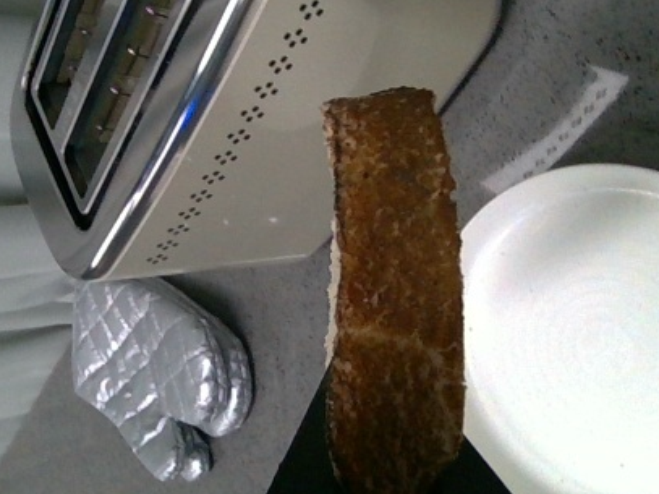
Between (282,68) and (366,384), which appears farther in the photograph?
(282,68)

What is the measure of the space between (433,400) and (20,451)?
3.238 feet

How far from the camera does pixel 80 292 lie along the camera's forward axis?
65.5cm

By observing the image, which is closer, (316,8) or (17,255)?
(316,8)

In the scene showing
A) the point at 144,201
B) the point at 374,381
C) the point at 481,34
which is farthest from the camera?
the point at 481,34

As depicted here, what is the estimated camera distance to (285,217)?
1.251 ft

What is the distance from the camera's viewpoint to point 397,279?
0.076 meters

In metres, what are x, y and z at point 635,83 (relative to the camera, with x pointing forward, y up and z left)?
(0.313, 0.079, -0.146)

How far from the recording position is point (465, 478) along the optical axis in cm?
7.3

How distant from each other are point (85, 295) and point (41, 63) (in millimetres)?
345

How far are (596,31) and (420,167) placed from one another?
0.290m

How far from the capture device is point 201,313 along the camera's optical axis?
1.774ft

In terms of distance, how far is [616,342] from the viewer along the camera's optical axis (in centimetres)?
32.3

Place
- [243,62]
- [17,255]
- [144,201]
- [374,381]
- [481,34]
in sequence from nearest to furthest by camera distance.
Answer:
[374,381] → [243,62] → [144,201] → [481,34] → [17,255]

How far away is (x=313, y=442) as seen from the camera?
78mm

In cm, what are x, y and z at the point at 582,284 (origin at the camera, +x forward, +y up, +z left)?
(33.3, -1.9, -12.8)

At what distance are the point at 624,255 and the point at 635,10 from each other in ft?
0.385

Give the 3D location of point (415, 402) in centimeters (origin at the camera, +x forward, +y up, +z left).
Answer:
(7.4, -1.7, -1.0)

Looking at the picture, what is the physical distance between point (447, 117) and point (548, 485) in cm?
21.1

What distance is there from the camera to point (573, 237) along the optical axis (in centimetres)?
33.3

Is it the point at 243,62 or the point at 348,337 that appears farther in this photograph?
the point at 243,62

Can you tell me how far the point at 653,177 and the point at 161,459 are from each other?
438 millimetres

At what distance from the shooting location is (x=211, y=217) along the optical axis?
336mm
